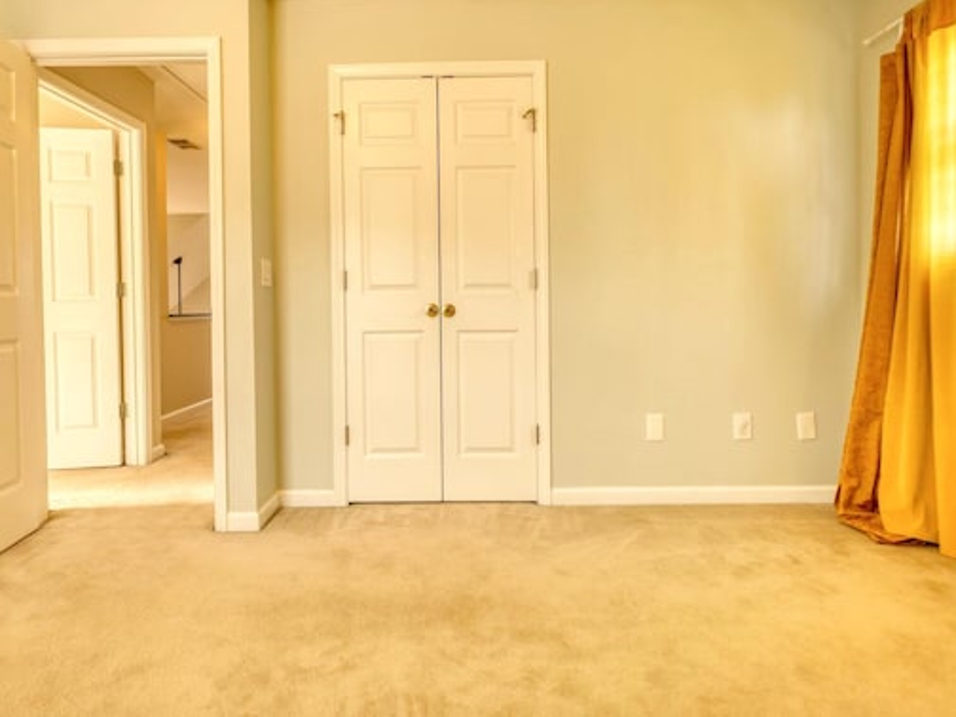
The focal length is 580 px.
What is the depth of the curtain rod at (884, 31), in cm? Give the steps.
Edge pixels: (862, 44), (903, 19)
Actual size ≈ 21.1 cm
Size in the image = √((903 - 862)² + (44 - 19)²) = 48 px
Depth = focal length × actual size / size in the image = 580 × 21.1 / 48 = 255.0 cm
